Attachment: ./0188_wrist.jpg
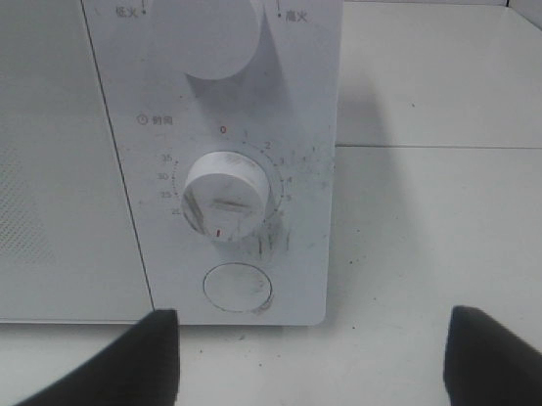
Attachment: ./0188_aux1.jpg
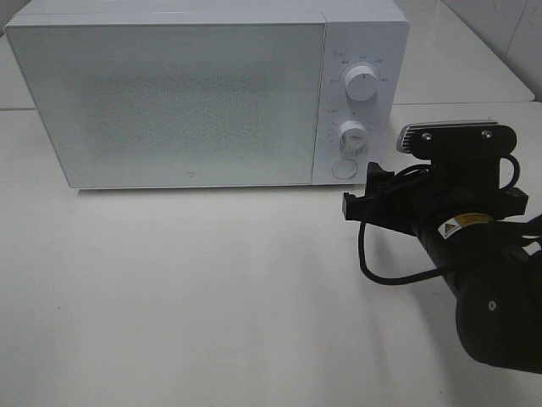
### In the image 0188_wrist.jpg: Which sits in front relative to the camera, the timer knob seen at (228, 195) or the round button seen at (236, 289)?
The nearer one is the timer knob.

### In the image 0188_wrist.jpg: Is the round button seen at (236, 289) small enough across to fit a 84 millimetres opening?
yep

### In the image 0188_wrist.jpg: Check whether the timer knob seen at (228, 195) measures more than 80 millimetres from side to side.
nope

